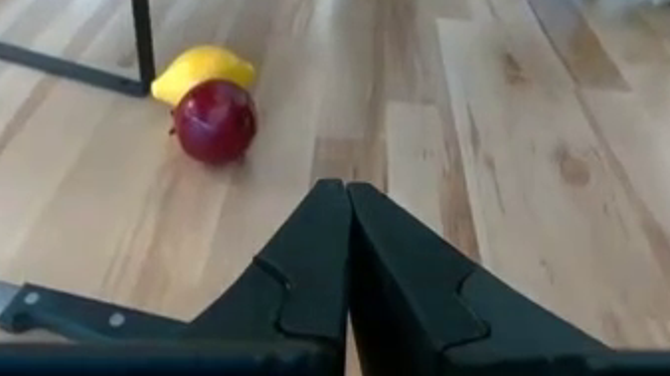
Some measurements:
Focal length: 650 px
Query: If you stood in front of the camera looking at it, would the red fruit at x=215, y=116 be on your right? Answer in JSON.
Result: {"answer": "yes"}
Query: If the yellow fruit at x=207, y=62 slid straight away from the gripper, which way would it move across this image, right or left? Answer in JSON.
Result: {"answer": "left"}
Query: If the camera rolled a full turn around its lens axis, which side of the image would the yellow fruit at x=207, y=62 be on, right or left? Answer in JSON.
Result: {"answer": "left"}
